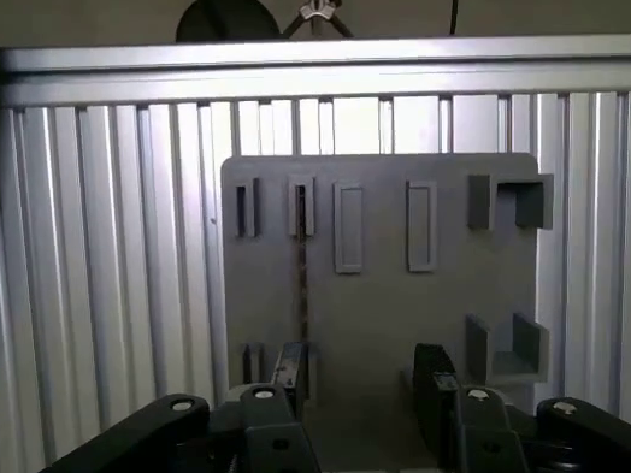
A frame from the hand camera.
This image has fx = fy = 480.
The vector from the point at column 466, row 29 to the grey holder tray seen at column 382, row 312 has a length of 95.4 centimetres.
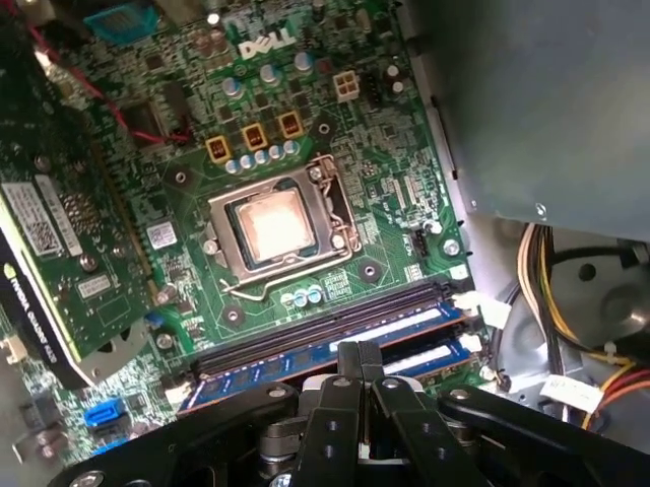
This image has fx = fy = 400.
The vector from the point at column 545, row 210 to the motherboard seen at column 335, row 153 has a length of 10.0 centimetres.
